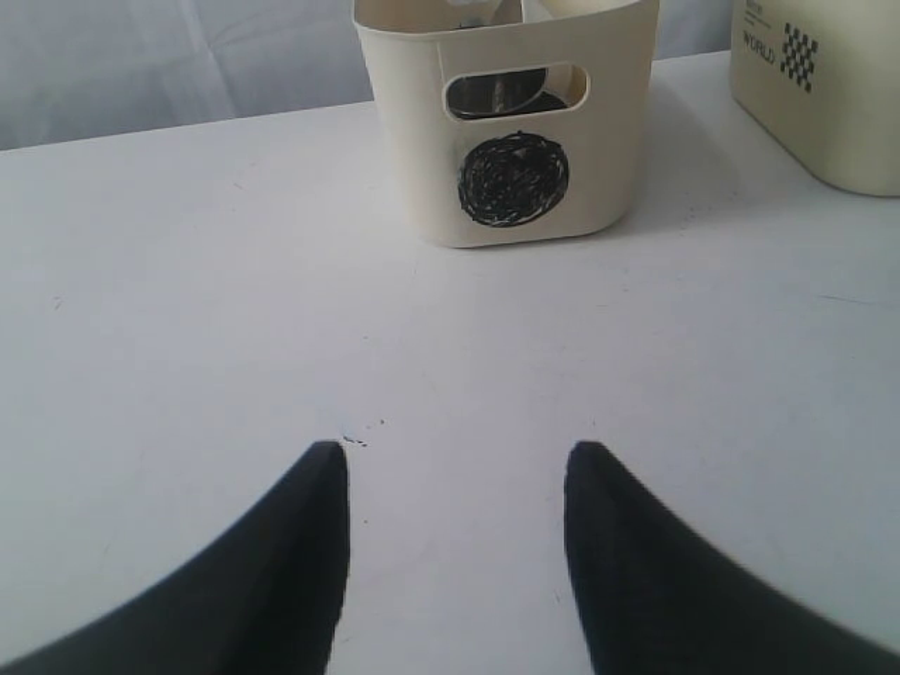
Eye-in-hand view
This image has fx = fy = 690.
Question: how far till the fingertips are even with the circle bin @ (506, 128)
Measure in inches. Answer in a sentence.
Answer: The gripper's remaining advance to be level with the circle bin @ (506, 128) is 10.7 in.

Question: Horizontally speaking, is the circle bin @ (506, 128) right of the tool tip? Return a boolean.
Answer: true

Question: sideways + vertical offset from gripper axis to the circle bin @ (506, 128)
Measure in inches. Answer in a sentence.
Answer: The gripper should go 1.2 in to the right and 1.2 in up.

